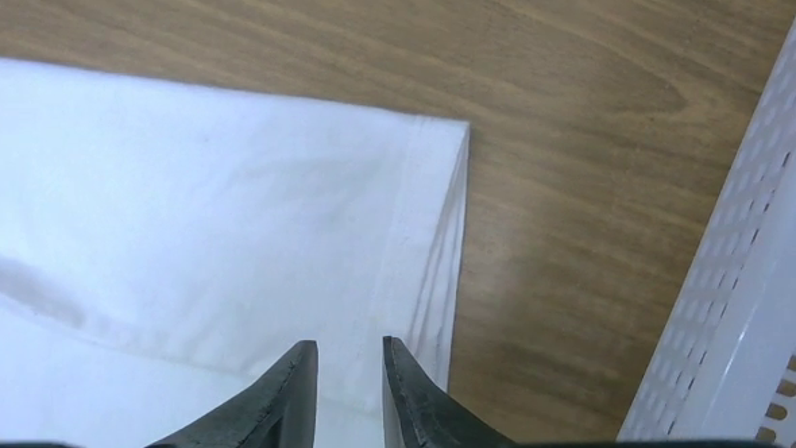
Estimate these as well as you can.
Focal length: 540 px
L/R of the basket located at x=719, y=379 w.r.t. gripper: Right
L/R of the cloth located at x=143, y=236 w.r.t. gripper: Left
forward distance from the gripper tips along the gripper's pointing direction to the cloth: 7 cm
